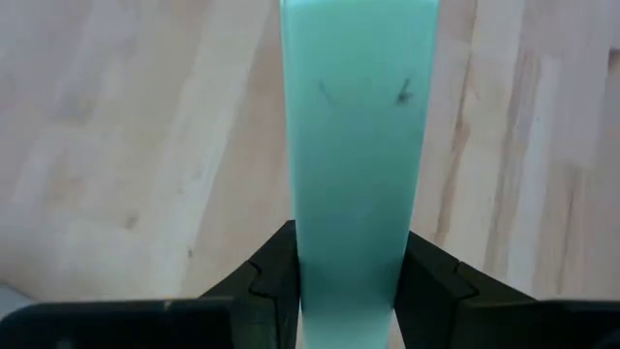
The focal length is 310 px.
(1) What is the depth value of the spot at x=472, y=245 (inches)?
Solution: 10.4 inches
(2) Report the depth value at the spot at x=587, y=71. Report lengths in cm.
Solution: 30.2 centimetres
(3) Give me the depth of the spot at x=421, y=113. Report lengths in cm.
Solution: 6.0 centimetres
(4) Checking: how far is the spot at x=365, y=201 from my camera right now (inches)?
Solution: 2.7 inches
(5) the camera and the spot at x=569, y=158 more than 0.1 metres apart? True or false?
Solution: true
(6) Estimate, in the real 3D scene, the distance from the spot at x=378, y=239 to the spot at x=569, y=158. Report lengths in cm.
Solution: 30.7 centimetres
